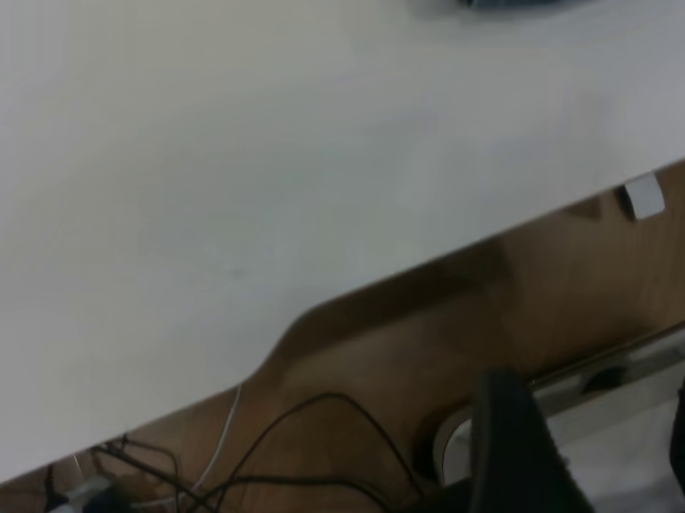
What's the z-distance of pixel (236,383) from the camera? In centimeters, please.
Approximately 35.6 centimeters.
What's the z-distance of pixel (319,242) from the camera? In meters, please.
Approximately 0.370 meters.
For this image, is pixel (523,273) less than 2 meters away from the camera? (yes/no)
Yes.
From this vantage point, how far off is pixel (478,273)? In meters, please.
Approximately 1.086 meters.
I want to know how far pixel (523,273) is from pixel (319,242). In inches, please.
Approximately 30.9 inches.
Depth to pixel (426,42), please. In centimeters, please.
Approximately 40.0 centimeters.
